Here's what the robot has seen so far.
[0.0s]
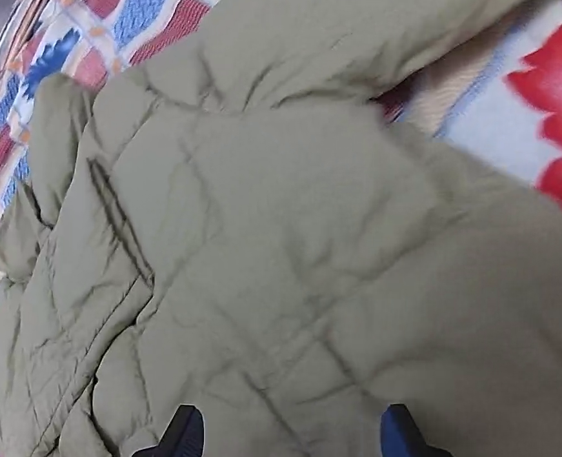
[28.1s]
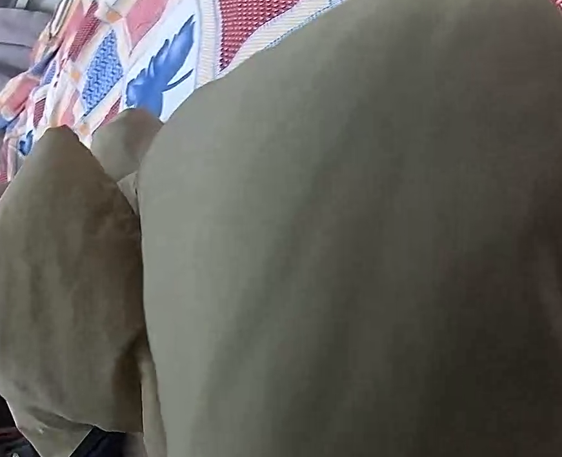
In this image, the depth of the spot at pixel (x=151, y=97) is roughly 0.33 meters.
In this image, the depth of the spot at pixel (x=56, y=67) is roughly 0.68 meters.
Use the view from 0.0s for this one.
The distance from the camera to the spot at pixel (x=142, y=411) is 0.20 meters.
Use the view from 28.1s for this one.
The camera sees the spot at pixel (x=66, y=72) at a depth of 0.53 meters.
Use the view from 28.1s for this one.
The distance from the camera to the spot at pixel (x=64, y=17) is 0.67 meters.
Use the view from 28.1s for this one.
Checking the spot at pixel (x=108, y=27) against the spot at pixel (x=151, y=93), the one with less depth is the spot at pixel (x=151, y=93).
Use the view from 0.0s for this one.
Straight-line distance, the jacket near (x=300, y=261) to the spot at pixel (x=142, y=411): 0.13 meters.
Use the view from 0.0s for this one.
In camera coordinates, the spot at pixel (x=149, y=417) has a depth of 0.19 meters.
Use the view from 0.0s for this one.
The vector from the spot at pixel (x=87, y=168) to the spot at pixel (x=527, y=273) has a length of 0.29 meters.
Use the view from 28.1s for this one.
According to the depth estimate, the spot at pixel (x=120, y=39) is 0.44 meters from the camera.
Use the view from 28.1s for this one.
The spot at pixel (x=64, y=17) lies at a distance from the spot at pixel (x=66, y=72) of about 0.28 meters.
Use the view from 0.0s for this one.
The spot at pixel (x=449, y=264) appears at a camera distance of 0.12 meters.
